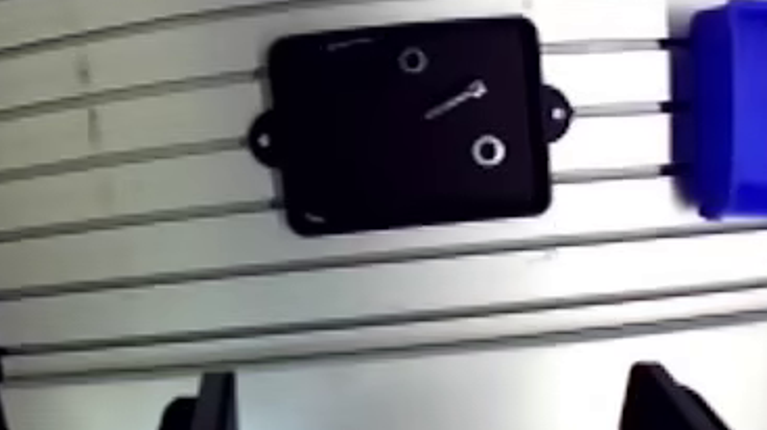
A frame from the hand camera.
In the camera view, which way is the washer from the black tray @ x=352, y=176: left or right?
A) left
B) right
B)
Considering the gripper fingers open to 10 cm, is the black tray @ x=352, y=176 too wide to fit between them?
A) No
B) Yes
B)
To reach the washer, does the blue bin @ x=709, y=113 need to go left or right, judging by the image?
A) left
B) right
A)
